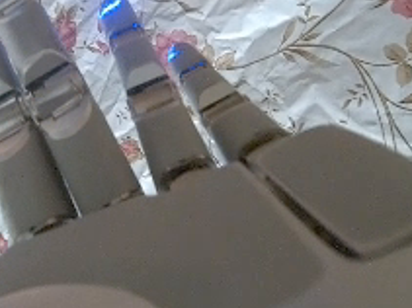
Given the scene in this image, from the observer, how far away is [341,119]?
0.488m

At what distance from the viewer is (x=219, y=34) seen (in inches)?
21.29

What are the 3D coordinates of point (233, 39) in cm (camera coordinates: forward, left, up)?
(53.8, -2.9, 12.9)

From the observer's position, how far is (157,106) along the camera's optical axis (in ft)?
0.391

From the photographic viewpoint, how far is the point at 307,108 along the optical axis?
1.649ft

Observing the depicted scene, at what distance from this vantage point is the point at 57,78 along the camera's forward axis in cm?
11.3

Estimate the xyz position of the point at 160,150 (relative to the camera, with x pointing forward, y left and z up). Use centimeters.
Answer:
(11.0, 1.2, 0.1)

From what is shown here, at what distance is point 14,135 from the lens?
0.109m

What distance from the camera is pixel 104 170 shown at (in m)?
0.106

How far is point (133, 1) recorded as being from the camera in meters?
0.580

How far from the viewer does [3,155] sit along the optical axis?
0.108 metres
